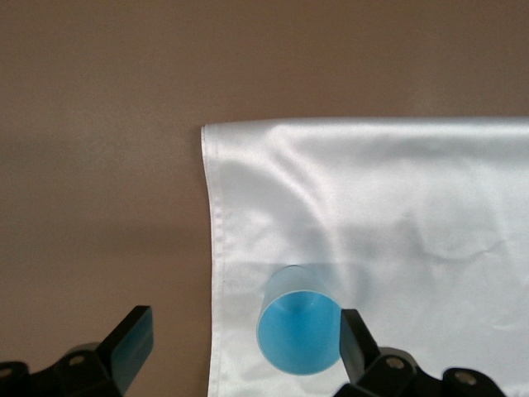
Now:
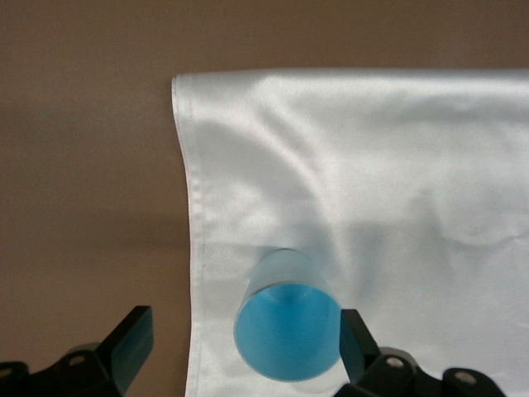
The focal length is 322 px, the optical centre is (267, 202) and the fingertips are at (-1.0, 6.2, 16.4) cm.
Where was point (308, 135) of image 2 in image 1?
[311, 170]
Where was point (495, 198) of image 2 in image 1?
[466, 219]
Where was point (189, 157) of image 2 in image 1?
[213, 190]
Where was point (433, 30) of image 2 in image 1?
[407, 87]
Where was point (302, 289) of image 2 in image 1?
[309, 299]
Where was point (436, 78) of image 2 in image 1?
[412, 125]
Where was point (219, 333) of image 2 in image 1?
[236, 342]
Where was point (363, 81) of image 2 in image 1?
[354, 127]
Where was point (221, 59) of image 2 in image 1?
[240, 111]
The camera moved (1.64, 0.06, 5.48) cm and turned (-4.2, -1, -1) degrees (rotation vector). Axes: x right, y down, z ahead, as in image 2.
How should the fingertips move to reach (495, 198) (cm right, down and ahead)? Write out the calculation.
Match in image 1: (466, 219)
Lens distortion: small
Without the rotation = (466, 219) rotated by (4.2, 1, 1) degrees = (473, 199)
Disparity in x = 473 - 495 = -22 px
Pixels from centre = 473 - 267 = 206 px
Depth = (focal length * move right - pixels from centre * move ahead) / disparity = (322 * 1.64 - 206 * 5.48) / (-22) = (528.08 - 1128.88) / (-22) = -600.8 / (-22) = 27.3 cm
Right of the camera: about 19.6 cm
Down from the camera: about -0.3 cm
From the fingertips = (right, down, depth) - fingertips = (19.6, -0.3, 27.3) - (-1.0, 6.2, 16.4) = (20.6, -6.5, 10.9) cm
Between the fingers? no
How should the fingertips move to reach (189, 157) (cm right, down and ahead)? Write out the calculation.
Match in image 1: (213, 190)
Lens distortion: small
Without the rotation = (213, 190) rotated by (4.2, 1, 1) degrees = (219, 165)
Disparity in x = 219 - 189 = 30 px
Pixels from centre = 219 - 267 = -48 px
Depth = (focal length * move right - pixels from centre * move ahead) / disparity = (322 * 1.64 - (-48) * 5.48) / 30 = (528.08 - (-263.04)) / 30 = 791.12 / 30 = 26.4 cm
Right of the camera = (x - centre x) * depth / focal length = (189 - 267) * 26.4 / 322 = -6.4 cm
Down from the camera = (y - centre y) * depth / focal length = (157 - 202) * 26.4 / 322 = -3.7 cm
From the fingertips = (right, down, depth) - fingertips = (-6.4, -3.7, 26.4) - (-1.0, 6.2, 16.4) = (-5.4, -9.9, 10.0) cm
Between the fingers? no
